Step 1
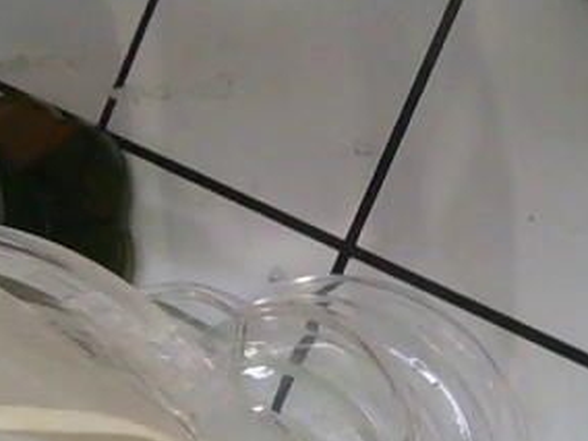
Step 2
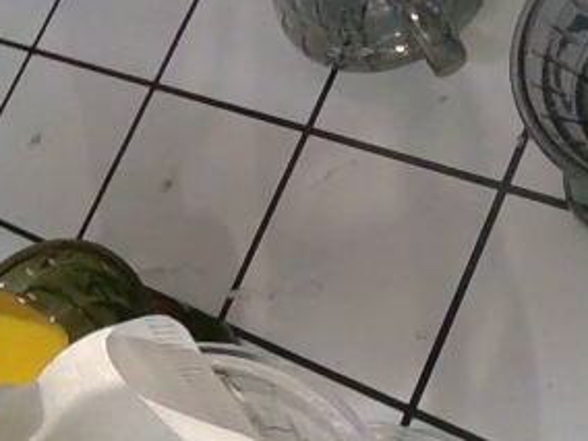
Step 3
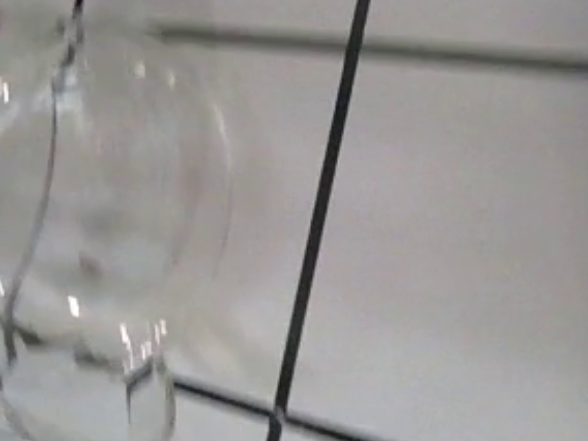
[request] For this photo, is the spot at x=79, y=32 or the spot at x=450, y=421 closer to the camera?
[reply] The spot at x=450, y=421.
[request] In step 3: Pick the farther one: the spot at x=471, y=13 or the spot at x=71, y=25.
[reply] The spot at x=71, y=25.
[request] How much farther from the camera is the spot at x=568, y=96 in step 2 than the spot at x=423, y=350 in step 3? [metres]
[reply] 0.079 metres.
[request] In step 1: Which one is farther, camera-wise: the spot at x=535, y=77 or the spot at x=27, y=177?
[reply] The spot at x=27, y=177.
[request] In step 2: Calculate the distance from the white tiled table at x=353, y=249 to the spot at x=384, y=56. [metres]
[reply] Around 0.085 metres.
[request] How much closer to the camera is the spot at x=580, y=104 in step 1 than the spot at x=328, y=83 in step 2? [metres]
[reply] 0.162 metres.
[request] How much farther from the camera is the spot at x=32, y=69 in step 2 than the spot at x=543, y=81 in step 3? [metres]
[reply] 0.290 metres.
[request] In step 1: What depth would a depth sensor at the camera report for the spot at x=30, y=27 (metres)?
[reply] Around 0.302 metres.
